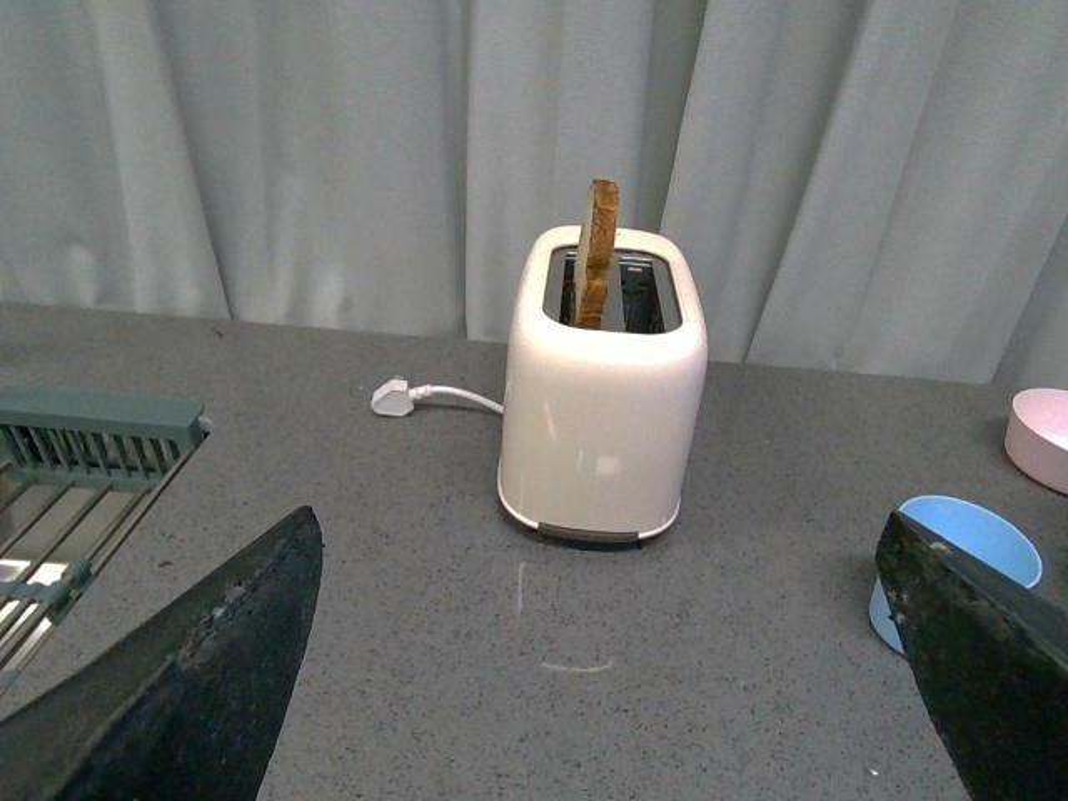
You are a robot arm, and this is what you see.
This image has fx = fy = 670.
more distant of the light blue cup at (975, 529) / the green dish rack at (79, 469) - The green dish rack.
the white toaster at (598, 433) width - 0.13 m.
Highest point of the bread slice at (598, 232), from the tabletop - 0.24 m.
